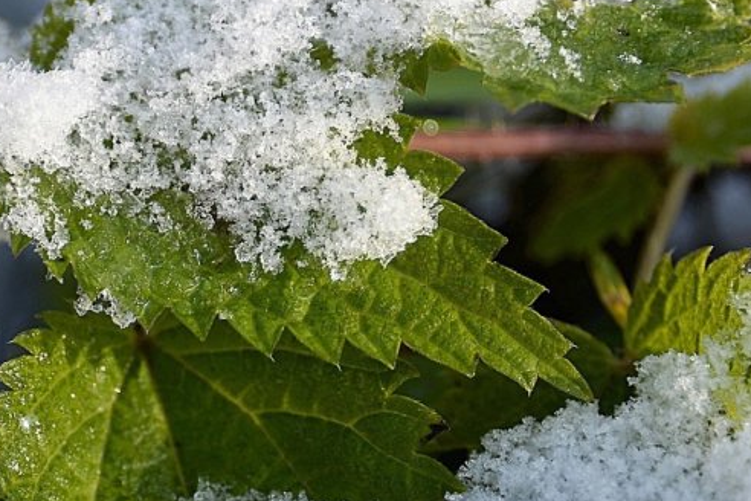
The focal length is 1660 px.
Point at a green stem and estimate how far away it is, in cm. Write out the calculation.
Position in the image: (663, 222)
Edges: (638, 284), (687, 167)
Size in the image = sqrt((687 - 638)^2 + (284 - 167)^2) = 127 px
True size: about 1.2 cm
Depth = focal length * true size / size in the image = 1660 * 1.2 / 127 = 15.7 cm
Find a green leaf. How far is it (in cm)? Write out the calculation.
Position in the image: (315, 297)
Edges: (48, 260), (568, 345)
Size in the image = sqrt((568 - 48)^2 + (345 - 260)^2) = 527 px
True size: about 3.6 cm
Depth = focal length * true size / size in the image = 1660 * 3.6 / 527 = 11.3 cm
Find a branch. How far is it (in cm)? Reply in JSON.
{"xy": [638, 142], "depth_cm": 15.2}
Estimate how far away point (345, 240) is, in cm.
11.4
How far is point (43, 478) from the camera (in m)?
0.114
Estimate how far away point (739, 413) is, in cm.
10.9
